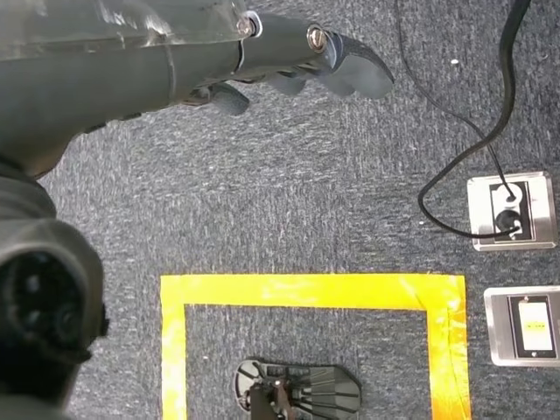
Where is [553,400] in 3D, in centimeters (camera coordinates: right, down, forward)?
(37.6, 26.2, 50.3)

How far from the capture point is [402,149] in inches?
23.28

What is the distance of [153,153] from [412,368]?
0.61 metres

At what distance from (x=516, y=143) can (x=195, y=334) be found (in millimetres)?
627

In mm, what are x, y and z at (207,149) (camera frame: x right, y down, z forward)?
(-136, -115, 720)

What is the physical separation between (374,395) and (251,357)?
21.8 cm

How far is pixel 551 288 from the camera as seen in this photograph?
1.664 ft

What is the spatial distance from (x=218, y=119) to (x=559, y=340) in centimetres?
64.7

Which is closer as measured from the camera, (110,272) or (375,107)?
(375,107)

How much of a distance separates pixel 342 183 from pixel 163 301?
41.6cm

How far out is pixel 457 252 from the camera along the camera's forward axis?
557mm

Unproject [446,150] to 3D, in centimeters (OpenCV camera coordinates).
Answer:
(25.6, -9.1, 56.8)

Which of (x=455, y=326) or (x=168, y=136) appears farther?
(x=168, y=136)

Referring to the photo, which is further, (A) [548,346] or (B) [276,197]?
(B) [276,197]

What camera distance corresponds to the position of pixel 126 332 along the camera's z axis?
77.4cm

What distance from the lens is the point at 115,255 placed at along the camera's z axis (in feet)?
2.59

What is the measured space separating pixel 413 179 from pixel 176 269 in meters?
0.46

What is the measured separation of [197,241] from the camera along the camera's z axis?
0.72 m

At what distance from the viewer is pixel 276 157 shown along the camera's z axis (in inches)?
26.28

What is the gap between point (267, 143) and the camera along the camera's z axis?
26.62 inches

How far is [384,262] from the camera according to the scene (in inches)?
23.39
